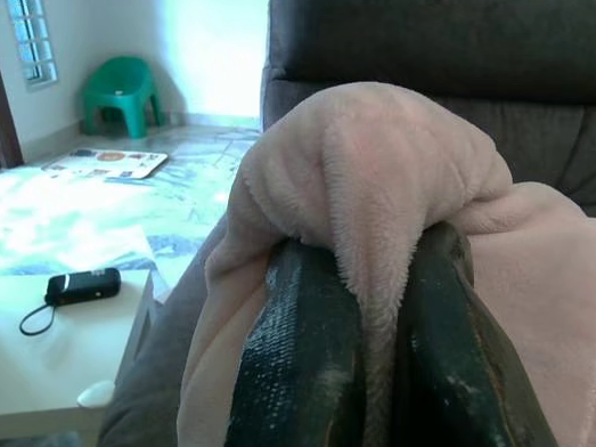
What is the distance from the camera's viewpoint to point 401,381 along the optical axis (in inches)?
2.38

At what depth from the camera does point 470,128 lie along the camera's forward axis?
0.10 metres

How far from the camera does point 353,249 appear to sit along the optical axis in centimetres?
6.5

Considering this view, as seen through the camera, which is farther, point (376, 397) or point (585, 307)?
point (585, 307)

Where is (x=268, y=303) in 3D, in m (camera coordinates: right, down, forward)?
(-0.004, 0.011, 0.067)

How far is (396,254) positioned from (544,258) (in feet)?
0.19

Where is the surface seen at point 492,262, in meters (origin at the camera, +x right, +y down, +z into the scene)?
(0.044, 0.009, 0.102)

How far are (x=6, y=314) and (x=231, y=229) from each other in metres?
0.90

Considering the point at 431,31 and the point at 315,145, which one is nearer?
the point at 315,145

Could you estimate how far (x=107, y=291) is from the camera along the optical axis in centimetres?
88.5

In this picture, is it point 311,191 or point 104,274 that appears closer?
point 311,191

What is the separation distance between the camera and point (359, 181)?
0.07 m

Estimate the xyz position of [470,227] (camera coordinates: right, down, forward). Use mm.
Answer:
(40, 1, 104)

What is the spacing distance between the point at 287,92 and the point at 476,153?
2.488 ft

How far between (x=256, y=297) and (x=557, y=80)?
0.86 meters

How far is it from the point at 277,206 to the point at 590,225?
3.46 inches

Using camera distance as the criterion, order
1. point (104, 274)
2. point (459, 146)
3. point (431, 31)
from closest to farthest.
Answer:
point (459, 146)
point (431, 31)
point (104, 274)

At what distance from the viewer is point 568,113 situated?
79.8cm

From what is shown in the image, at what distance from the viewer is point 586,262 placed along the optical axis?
10.2cm

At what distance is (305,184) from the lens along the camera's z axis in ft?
0.24

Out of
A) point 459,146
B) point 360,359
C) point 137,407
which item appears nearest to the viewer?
point 360,359

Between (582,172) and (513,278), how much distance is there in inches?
33.62

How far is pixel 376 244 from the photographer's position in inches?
2.52
